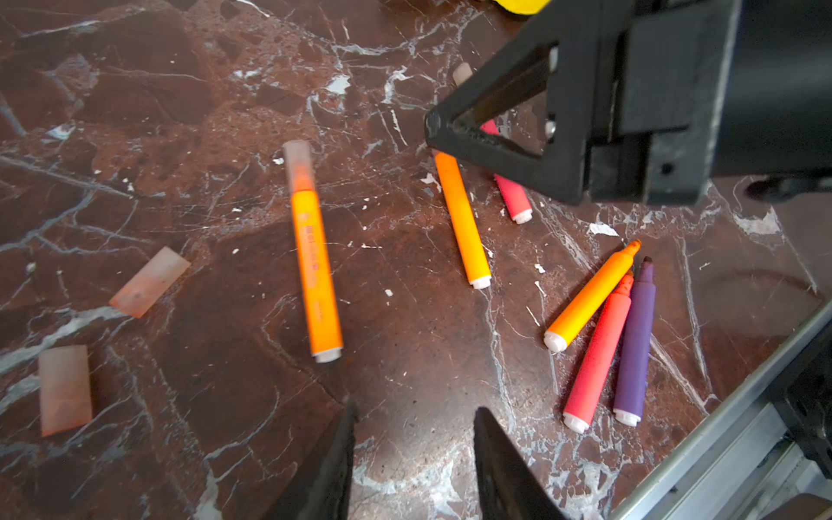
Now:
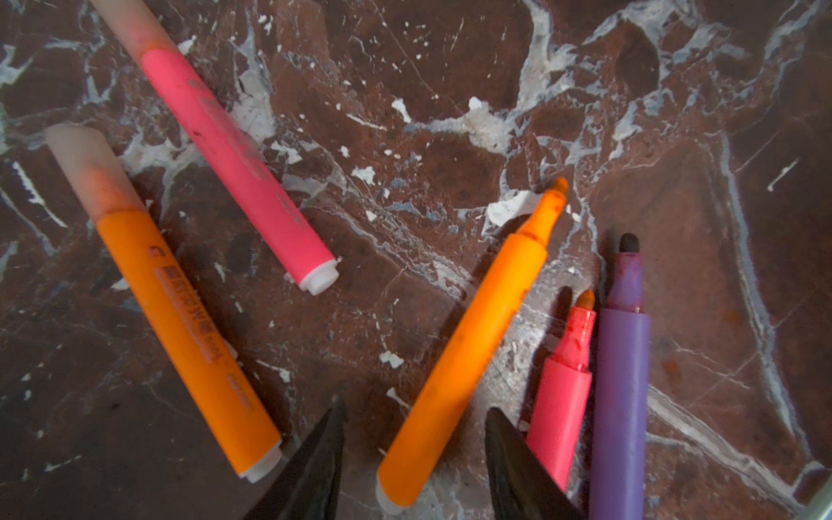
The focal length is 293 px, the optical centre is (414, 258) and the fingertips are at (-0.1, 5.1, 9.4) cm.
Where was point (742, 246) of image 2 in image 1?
[688, 286]
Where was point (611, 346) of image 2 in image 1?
[639, 295]
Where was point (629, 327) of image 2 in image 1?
[647, 288]
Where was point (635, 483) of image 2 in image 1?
[645, 364]
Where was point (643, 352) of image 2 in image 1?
[652, 301]
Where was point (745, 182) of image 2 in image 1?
[691, 262]
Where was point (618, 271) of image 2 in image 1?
[643, 269]
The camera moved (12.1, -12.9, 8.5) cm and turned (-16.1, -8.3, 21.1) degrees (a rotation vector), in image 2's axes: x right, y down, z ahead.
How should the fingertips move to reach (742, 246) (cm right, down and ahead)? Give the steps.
In image 1: (688, 286)
Lens distortion: small
With the camera's turn undone = (688, 286) rotated by (16.1, 8.3, -21.1) degrees = (777, 66)
Disparity in y = 66 - 246 = -180 px
Pixels from centre = 66 - 258 = -192 px
Depth = (focal length × move down - pixels from centre × move ahead) / disparity = (293 × (-12.9) - (-192) × 8.5) / (-180) = (-3779.7 - (-1632)) / (-180) = -2147.7 / (-180) = 11.9 cm
Right of the camera = (x - centre x) × depth / focal length = (742 - 414) × 11.9 / 293 = 13.3 cm
Down from the camera = (y - centre y) × depth / focal length = (246 - 258) × 11.9 / 293 = -0.5 cm
Offset = (right, down, depth) - fingertips = (13.3, -0.5, 11.9) - (-0.1, 5.1, 9.4) = (13.4, -5.6, 2.5) cm
Would closing now pinch that exact spot? no
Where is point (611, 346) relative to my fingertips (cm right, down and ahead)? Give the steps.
In image 1: (639, 295)
Lens distortion: small
With the camera's turn undone = (639, 295) rotated by (16.1, 8.3, -21.1) degrees = (710, 104)
Disparity in y = 104 - 346 = -242 px
Pixels from centre = 104 - 258 = -154 px
Depth = (focal length × move down - pixels from centre × move ahead) / disparity = (293 × (-12.9) - (-154) × 8.5) / (-242) = (-3779.7 - (-1309)) / (-242) = -2470.7 / (-242) = 10.2 cm
Right of the camera ≈ 6.9 cm
Down from the camera ≈ 2.9 cm
Offset = (right, down, depth) - fingertips = (6.9, 2.9, 10.2) - (-0.1, 5.1, 9.4) = (7.0, -2.2, 0.8) cm
Would closing now pinch that exact spot? no
